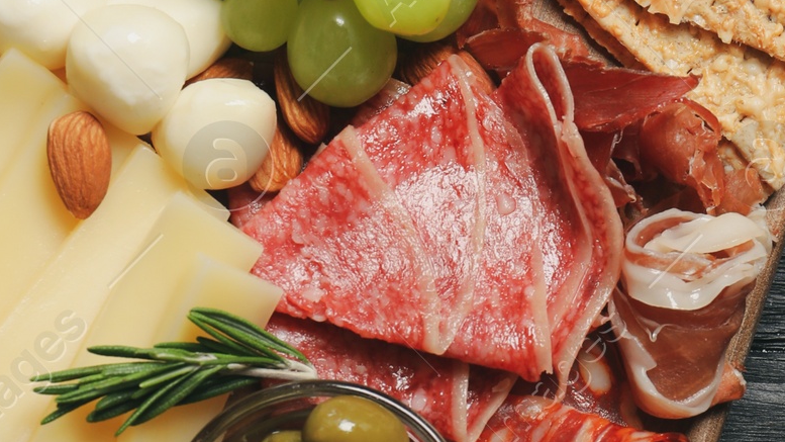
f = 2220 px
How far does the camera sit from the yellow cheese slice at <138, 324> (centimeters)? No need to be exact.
49 centimeters
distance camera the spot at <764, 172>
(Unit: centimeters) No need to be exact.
52 centimeters
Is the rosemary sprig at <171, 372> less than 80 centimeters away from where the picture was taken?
yes
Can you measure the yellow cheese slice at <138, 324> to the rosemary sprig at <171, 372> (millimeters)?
18 millimeters
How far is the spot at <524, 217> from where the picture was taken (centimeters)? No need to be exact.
51 centimeters
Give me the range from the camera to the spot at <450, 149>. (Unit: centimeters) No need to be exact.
51 centimeters
